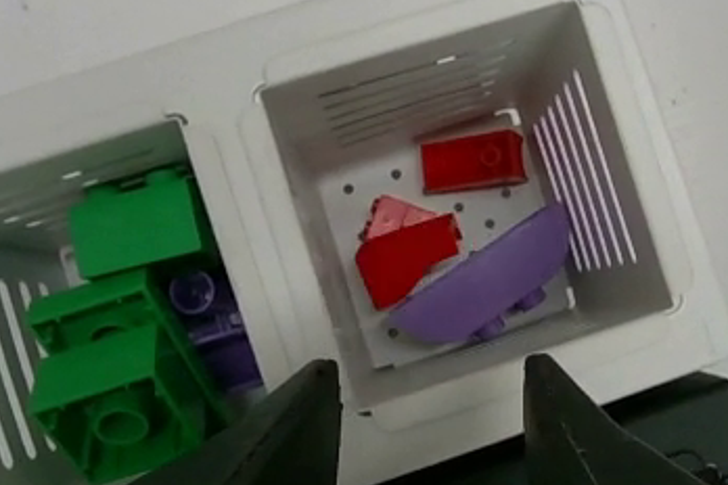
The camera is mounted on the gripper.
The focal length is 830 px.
> Would the robot find the purple lego at (501, 281) too wide for its fingers, which open to 0.0089 m?
Yes.
> i want the small red lego at (394, 214) where the purple lego at (501, 281) is. how far left/right, up/down and forward/back in camera terms? No need to be exact.
0.03 m right; 0.02 m down; 0.01 m back.
